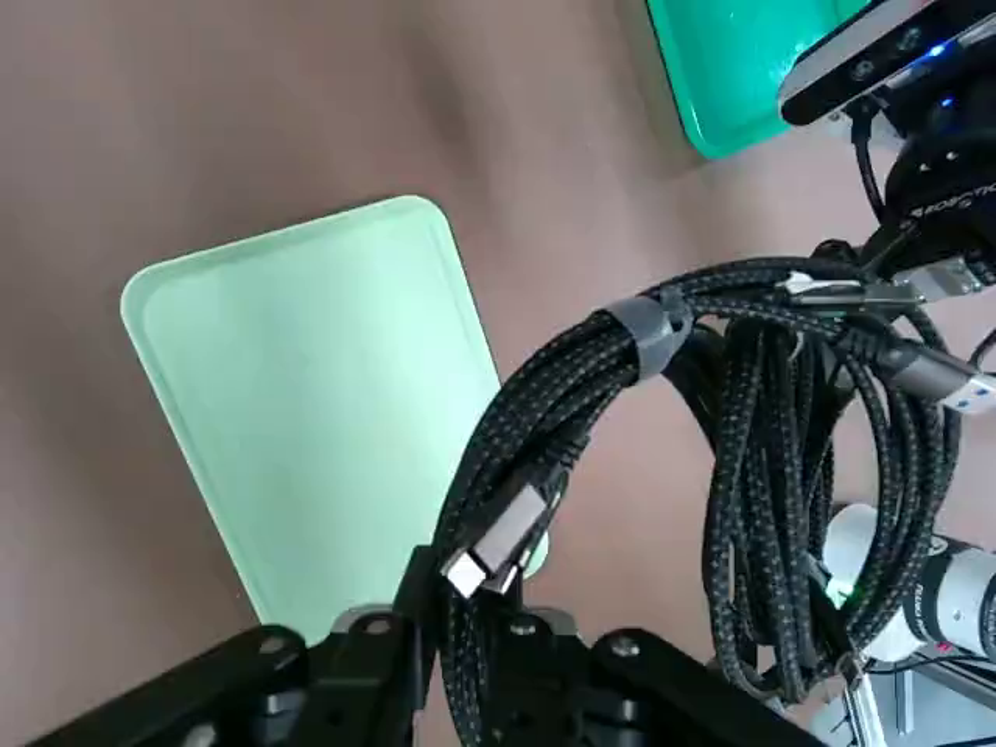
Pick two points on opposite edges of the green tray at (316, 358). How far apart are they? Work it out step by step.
Actual size ≈ 27.1 cm
Edges: (191, 471), (486, 345)
Apparent size = sqrt((486 - 191)^2 + (471 - 345)^2) = 321 px
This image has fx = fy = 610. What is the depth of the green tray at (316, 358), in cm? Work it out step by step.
Depth = focal length * actual size / apparent size = 610 * 27.1 / 321 = 51.5 cm
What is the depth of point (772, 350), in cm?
17.2
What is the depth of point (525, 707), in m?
0.080
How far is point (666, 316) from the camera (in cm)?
15.9
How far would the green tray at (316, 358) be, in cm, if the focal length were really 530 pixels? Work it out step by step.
Depth = focal length * actual size / apparent size = 530 * 27.1 / 321 = 44.7 cm
